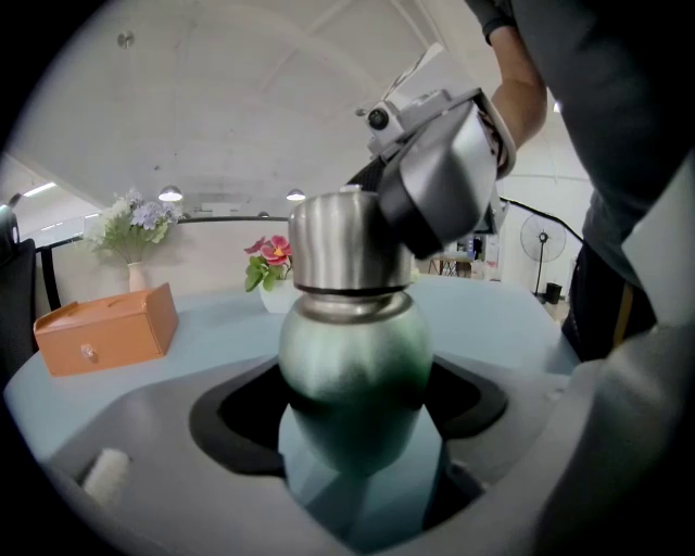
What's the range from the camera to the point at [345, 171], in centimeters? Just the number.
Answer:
440
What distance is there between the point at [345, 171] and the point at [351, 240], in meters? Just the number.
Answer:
5.36
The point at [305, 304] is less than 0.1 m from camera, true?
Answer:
yes
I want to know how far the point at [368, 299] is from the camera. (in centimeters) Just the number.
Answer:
7
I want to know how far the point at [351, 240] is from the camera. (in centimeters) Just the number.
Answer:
6
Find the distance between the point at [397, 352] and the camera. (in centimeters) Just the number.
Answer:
7
